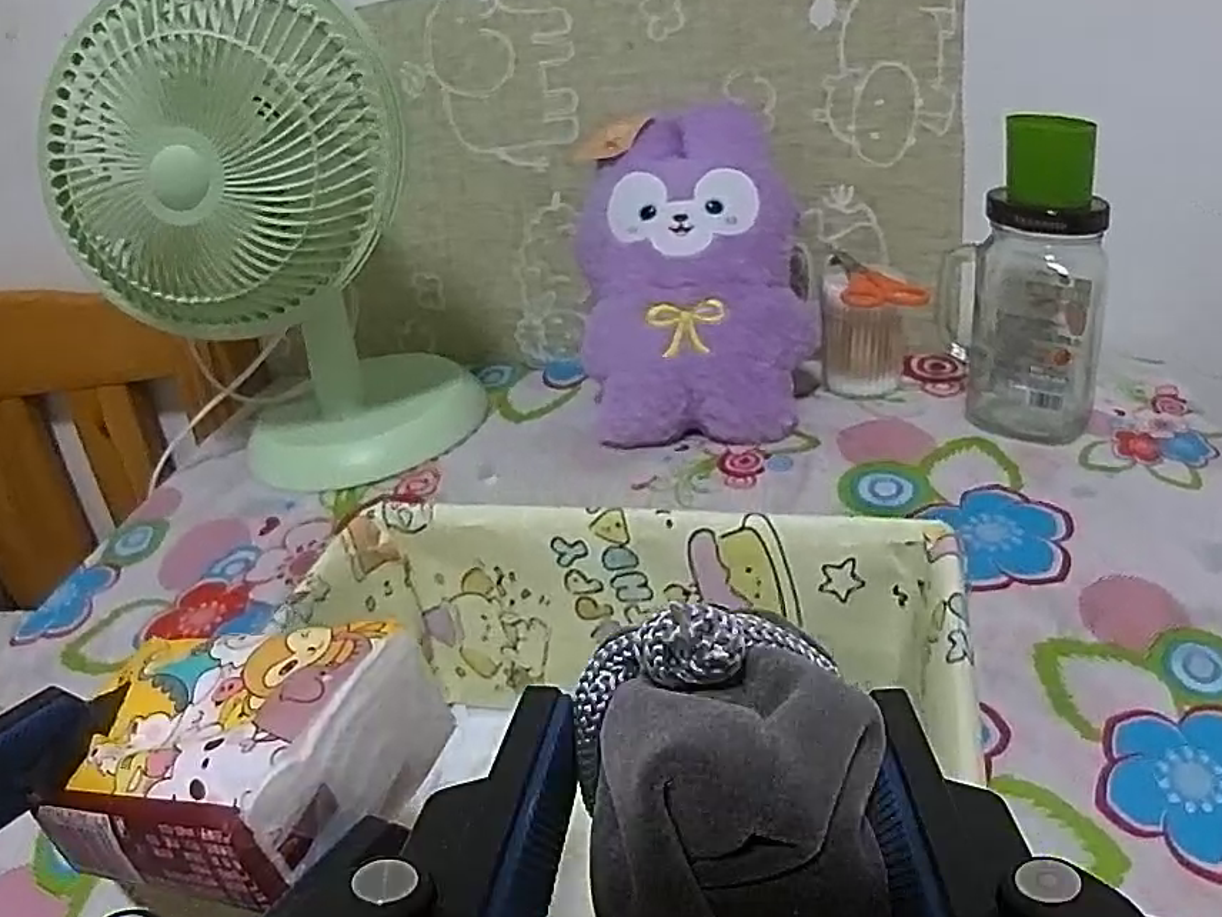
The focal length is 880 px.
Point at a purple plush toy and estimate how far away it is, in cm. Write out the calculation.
Position in the image: (700, 329)
Endpoints: (587, 281), (789, 270)
Apparent size = sqrt((789 - 587)**2 + (281 - 270)**2) = 202 px
Actual size ~ 12.2 cm
Distance from the camera = focal length * actual size / apparent size = 880 * 12.2 / 202 = 53.1 cm
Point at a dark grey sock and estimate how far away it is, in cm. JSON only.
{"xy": [738, 876], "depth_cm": 8.3}
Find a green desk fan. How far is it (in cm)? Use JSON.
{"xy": [223, 116], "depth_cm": 35.4}
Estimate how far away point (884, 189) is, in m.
0.571
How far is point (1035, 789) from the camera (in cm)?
28.4
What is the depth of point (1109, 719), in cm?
30.7
